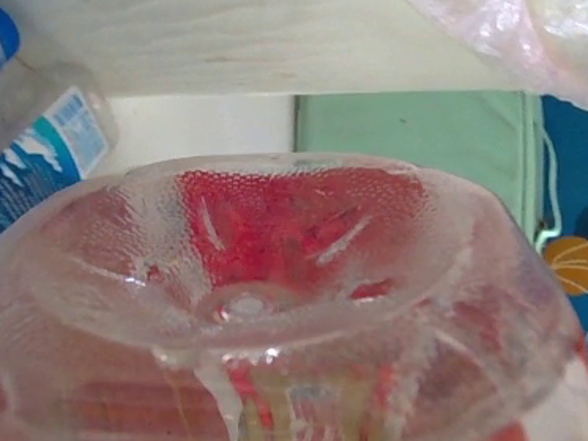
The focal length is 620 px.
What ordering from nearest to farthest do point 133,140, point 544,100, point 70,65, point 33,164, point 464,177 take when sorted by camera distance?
point 33,164
point 70,65
point 133,140
point 464,177
point 544,100

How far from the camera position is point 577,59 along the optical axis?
0.22m

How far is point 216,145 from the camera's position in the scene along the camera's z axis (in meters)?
0.52

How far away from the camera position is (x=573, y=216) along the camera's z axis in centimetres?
67.2

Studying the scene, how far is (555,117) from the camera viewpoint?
0.69 meters

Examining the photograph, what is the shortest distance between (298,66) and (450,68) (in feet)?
0.21

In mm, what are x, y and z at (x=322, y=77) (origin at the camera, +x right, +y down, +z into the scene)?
(13, -65, 282)

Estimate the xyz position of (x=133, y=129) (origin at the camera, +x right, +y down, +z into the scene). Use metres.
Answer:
(-0.110, -0.062, 0.417)

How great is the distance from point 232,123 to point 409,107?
0.17 m

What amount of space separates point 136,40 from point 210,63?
37 millimetres

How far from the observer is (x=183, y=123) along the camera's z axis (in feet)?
1.54

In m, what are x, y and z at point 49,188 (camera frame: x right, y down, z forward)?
(-0.115, -0.015, 0.284)

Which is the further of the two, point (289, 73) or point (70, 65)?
point (70, 65)

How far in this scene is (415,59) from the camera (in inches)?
9.85

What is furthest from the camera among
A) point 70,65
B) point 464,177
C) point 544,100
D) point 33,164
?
point 544,100

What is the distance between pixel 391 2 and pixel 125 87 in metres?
0.17

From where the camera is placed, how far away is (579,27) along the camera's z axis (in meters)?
0.21

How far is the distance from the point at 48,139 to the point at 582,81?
0.23 m

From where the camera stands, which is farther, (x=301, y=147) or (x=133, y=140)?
(x=301, y=147)

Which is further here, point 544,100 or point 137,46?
point 544,100

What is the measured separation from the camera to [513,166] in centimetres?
55.5

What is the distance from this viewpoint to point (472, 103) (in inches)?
22.49

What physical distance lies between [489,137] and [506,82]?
0.32 m
